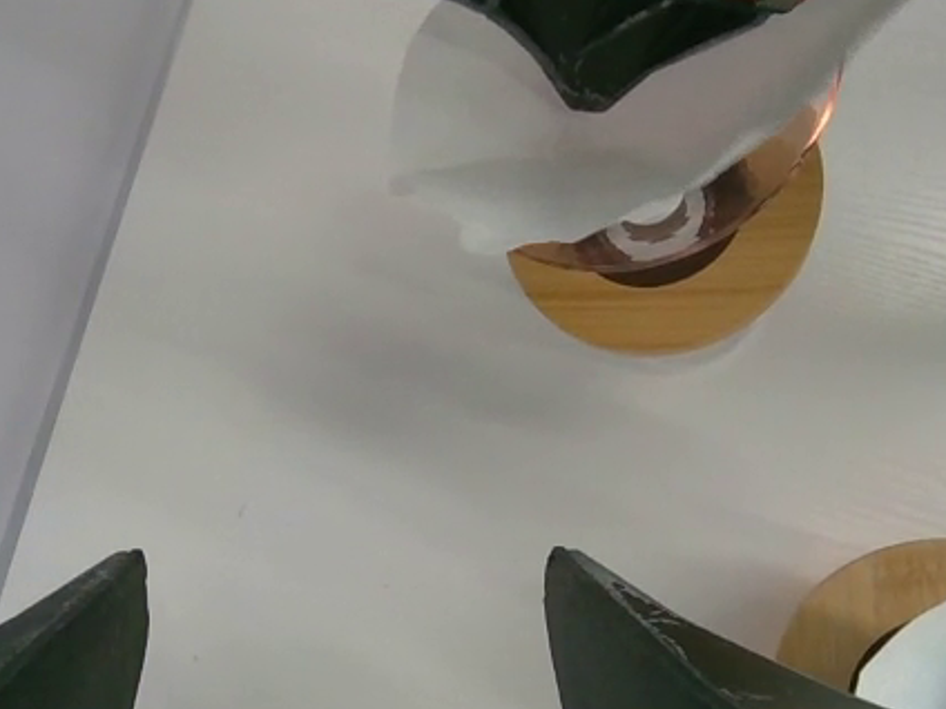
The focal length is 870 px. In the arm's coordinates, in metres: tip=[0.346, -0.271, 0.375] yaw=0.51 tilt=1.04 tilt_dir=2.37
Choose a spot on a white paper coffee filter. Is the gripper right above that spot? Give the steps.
White paper coffee filter: pixel (491, 150)
Spot straight below the gripper: (638, 548)
Error right in the image: about 0.002 m
Error up in the image: about 0.111 m
Image right, in the arm's axes = (cos(yaw), sin(yaw)) = (cos(0.51), sin(0.51)) = (0.873, 0.488)
Image up, in the arm's axes = (-sin(yaw), cos(yaw)) = (-0.488, 0.873)
Move = error right * image right + error up * image up = 0.002 * (0.873, 0.488) + 0.111 * (-0.488, 0.873) = (-0.052, 0.098) m
Target = tip + move = (0.346, -0.271) + (-0.052, 0.098) = (0.294, -0.173) m
Length of the move = sqrt((-0.052)^2 + 0.098^2) = 0.111 m
Lined up (within 0.02 m)? 0.111 >= 0.02, so no
